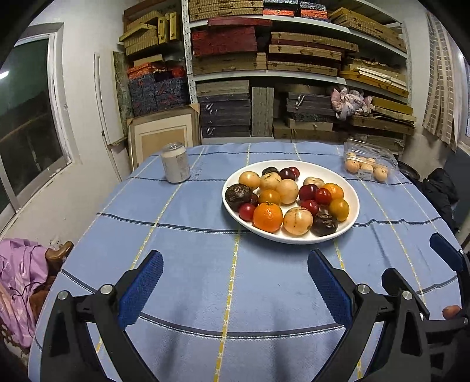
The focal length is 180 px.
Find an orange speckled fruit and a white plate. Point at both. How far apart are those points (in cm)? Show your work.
Orange speckled fruit: at (268, 217), depth ≈ 25.8 cm
White plate: at (307, 170), depth ≈ 40.0 cm
Gap in the image plane ≈ 15.5 cm
Depth gap = 40.0 - 25.8 = 14.2 cm
Straight-line distance = √(gap in the image plane² + depth gap²) = √(15.5² + 14.2²) = 21.0 cm
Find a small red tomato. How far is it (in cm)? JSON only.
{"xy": [247, 210], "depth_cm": 28.4}
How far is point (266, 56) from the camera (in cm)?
95.7
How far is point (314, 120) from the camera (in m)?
1.185
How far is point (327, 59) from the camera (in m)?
0.884
